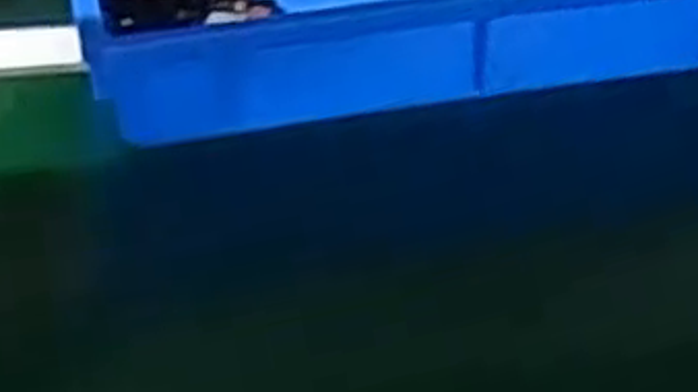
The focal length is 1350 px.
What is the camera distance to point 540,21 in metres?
0.667

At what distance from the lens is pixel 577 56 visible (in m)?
0.676

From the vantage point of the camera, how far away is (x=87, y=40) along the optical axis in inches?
24.10

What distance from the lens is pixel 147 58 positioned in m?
0.626

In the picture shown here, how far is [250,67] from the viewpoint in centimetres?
64.8

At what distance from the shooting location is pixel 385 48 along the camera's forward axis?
26.05 inches

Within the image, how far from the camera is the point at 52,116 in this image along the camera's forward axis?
2.783ft

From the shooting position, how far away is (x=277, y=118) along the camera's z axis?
0.658 meters

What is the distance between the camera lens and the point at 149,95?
630 millimetres
